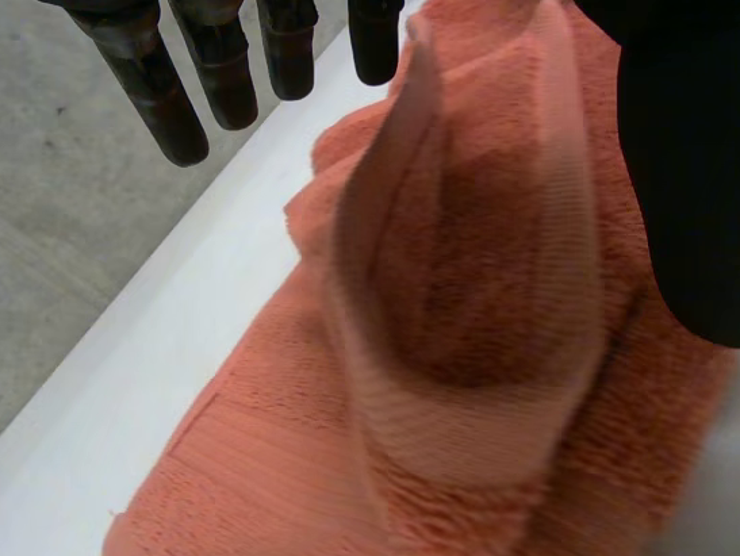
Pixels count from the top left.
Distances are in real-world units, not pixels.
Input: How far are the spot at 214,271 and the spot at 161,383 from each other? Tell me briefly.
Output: Around 10.8 cm, point to point.
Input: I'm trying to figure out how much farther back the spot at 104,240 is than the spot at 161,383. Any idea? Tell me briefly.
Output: Estimated 28.1 cm.
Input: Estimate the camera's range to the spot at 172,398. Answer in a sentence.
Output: I'd estimate 29.4 cm.
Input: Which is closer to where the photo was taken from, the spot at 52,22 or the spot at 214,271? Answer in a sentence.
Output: I'd say the spot at 214,271.
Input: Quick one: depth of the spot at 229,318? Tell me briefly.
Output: Roughly 31.9 cm from the viewpoint.
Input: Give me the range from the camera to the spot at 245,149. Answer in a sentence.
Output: The spot at 245,149 sits about 68.0 cm away.
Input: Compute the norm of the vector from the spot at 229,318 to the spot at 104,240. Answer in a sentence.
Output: It comes to 35.9 cm.
